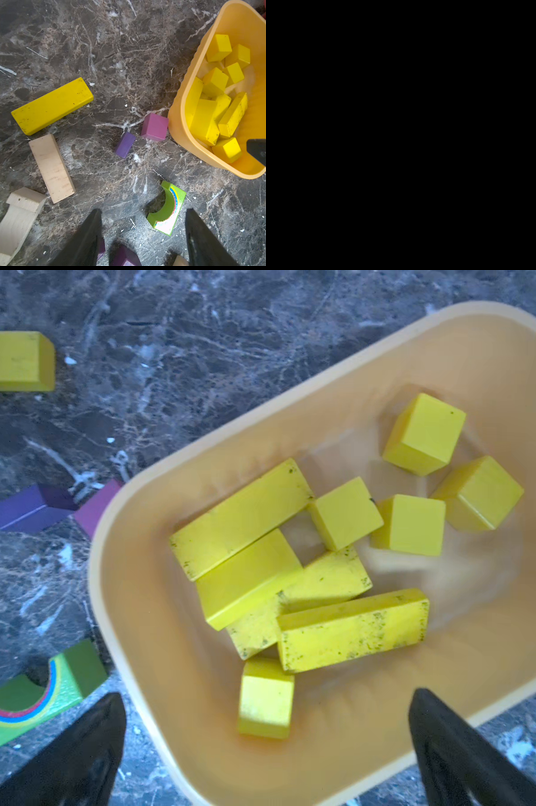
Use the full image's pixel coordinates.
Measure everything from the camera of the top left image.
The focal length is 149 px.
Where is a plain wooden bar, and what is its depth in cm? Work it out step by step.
Location: (51, 167)
Edge pixels: (40, 137), (65, 198)
Span in pixels = √((65 - 40)² + (198 - 137)²) = 66 px
Physical span ≈ 7.5 cm
Distance = focal length · physical span / span in pixels = 149 · 7.5 / 66 = 16.9 cm
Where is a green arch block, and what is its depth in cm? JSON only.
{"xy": [166, 207], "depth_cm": 21.7}
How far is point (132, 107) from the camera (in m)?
0.23
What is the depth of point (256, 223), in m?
0.28
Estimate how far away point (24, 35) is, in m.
0.20
